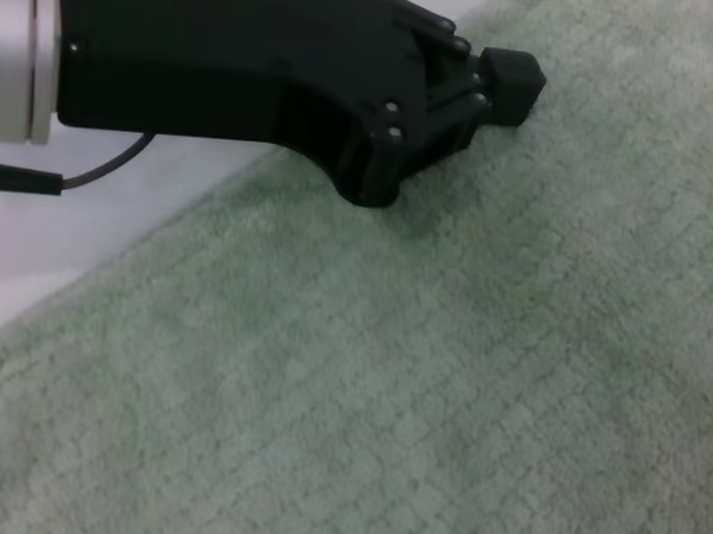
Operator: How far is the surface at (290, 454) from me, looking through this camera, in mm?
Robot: 232 mm
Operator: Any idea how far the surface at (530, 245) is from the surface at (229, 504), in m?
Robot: 0.113 m
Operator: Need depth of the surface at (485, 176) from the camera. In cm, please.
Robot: 26.1 cm
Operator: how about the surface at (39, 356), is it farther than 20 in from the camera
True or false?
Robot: False
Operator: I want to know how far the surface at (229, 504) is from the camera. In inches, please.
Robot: 9.0 in
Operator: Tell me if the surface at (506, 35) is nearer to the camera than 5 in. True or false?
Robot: False
